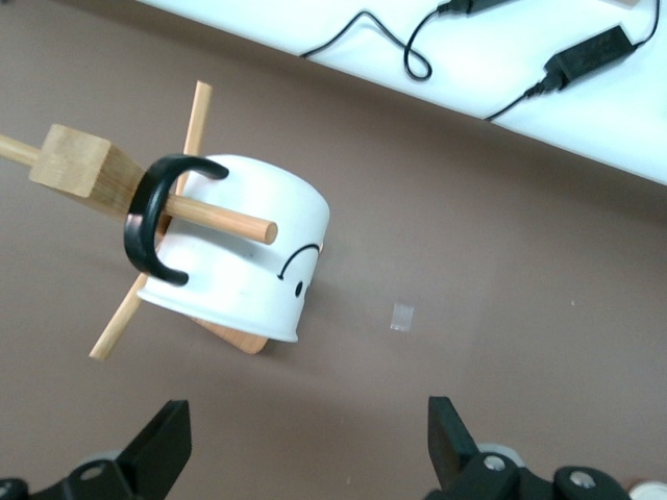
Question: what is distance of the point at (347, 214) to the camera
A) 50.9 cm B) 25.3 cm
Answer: A

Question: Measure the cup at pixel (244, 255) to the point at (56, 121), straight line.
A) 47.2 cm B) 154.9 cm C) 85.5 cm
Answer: A

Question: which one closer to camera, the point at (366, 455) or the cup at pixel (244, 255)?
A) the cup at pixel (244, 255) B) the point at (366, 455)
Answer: A

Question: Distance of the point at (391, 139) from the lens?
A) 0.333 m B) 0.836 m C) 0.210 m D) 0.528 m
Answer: D

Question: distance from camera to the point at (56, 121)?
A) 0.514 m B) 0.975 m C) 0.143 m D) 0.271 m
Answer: A

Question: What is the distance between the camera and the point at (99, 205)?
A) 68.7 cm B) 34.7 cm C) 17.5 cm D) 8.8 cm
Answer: C

